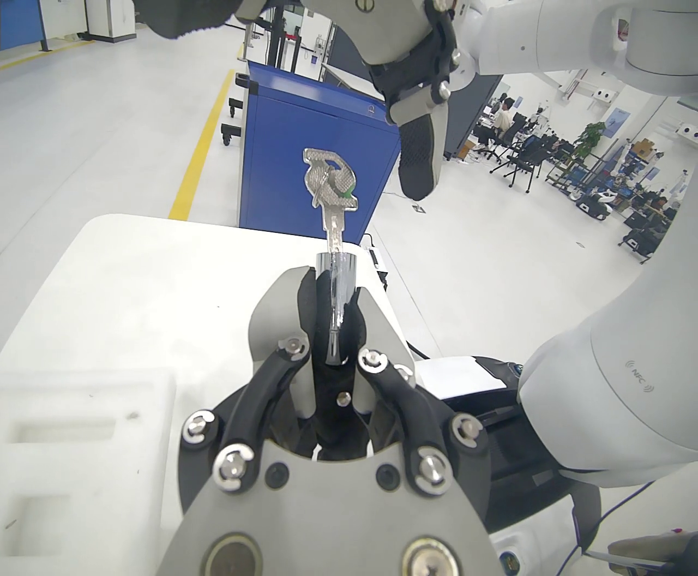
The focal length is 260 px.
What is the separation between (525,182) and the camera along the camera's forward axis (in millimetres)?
5087

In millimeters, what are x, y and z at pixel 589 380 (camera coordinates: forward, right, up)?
(317, 332, -114)

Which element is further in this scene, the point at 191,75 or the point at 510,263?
the point at 191,75

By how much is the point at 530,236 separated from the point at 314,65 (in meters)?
5.14

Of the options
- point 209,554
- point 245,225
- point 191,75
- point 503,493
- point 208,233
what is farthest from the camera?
point 191,75

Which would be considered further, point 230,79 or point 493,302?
point 230,79

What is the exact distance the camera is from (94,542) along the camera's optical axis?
192mm

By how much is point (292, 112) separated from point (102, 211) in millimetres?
1195

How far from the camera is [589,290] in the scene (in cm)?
254.3

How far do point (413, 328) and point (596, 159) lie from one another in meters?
6.42

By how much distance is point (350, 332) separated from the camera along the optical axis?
0.11 m

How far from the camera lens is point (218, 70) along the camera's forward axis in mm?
4097

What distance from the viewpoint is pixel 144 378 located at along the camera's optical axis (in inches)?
11.64

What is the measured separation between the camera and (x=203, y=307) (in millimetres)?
428

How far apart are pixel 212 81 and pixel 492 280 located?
452.1cm

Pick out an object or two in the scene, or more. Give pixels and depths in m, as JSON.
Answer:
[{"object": "lock", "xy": [342, 272], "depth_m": 0.116}]

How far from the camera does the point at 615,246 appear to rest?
399.1cm

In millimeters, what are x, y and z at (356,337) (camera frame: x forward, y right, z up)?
(110, 9, -19)
